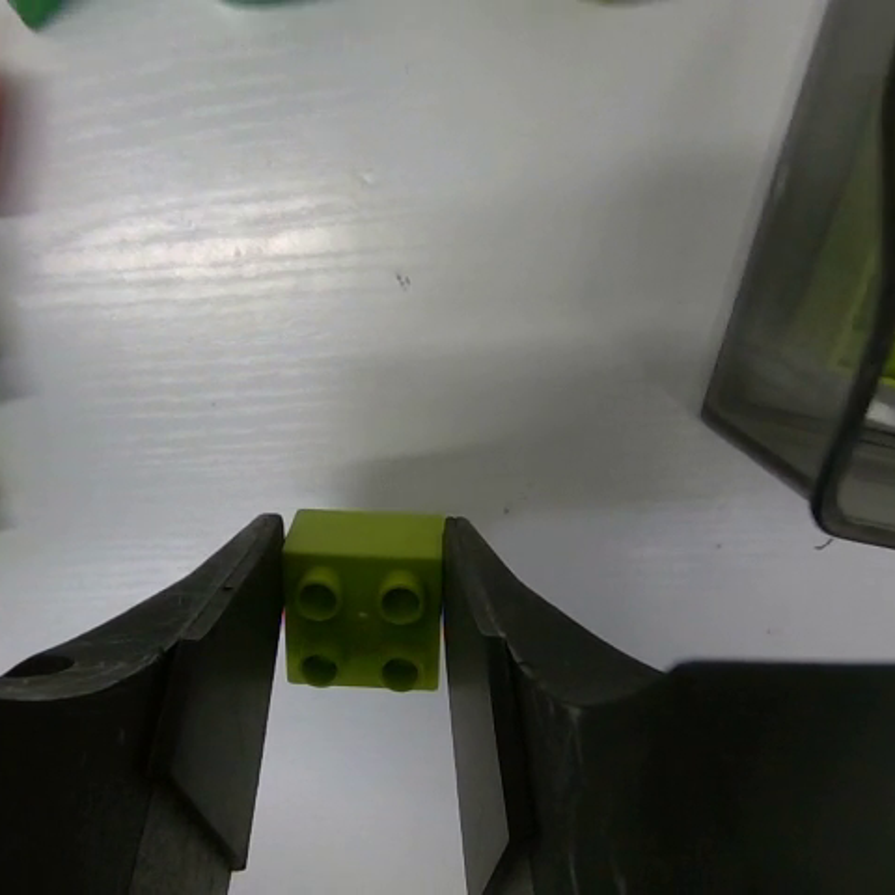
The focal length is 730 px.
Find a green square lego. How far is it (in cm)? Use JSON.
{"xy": [360, 569], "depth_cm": 13.2}
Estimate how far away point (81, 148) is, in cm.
16.7
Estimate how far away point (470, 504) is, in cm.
18.4
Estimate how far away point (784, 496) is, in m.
0.180
